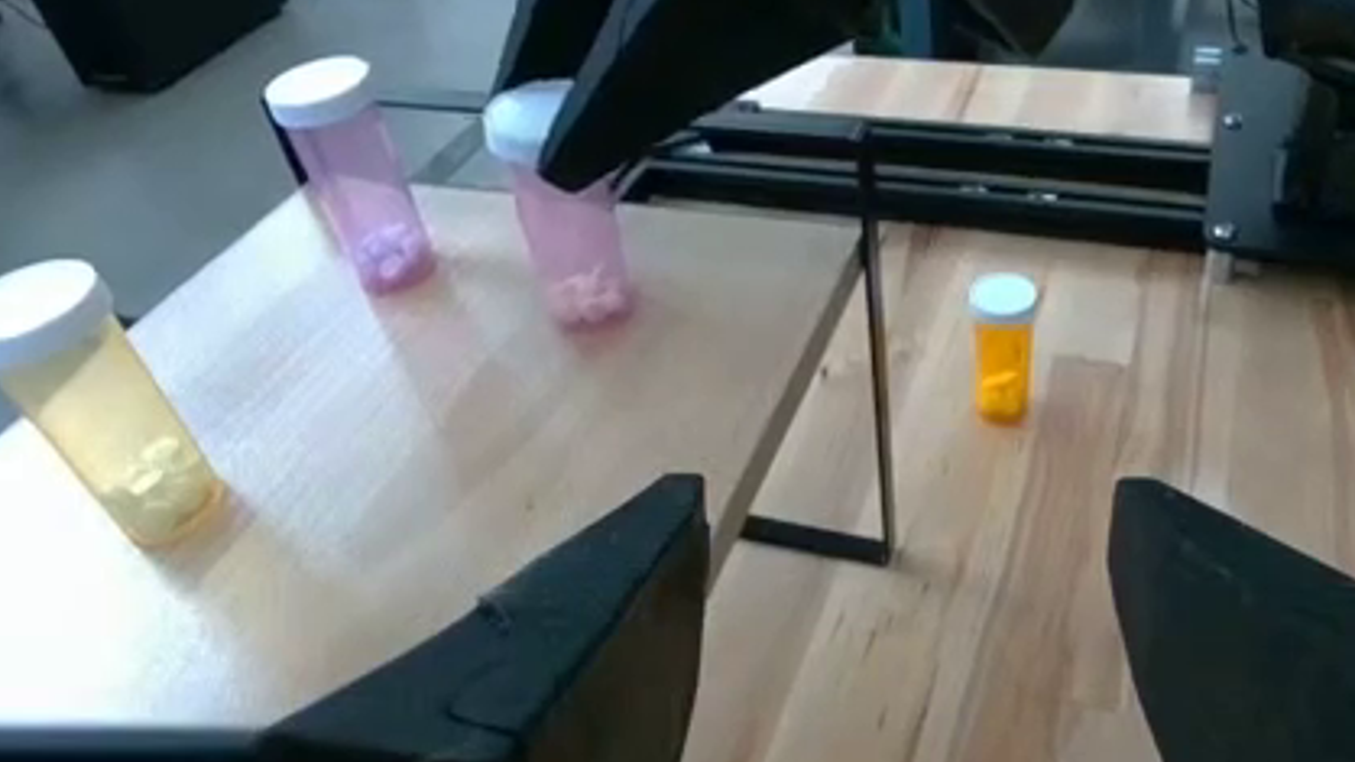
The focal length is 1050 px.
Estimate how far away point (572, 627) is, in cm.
7.1
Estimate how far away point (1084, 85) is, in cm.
64.0
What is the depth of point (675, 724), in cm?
9.2
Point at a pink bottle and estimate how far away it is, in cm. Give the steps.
Pixel: (319, 95)
Edge pixels: (309, 63), (389, 289)
Apparent size = √((389 - 309)² + (289 - 63)²) = 240 px
Actual size ≈ 6.4 cm
Depth = focal length × actual size / apparent size = 1050 × 6.4 / 240 = 28.0 cm
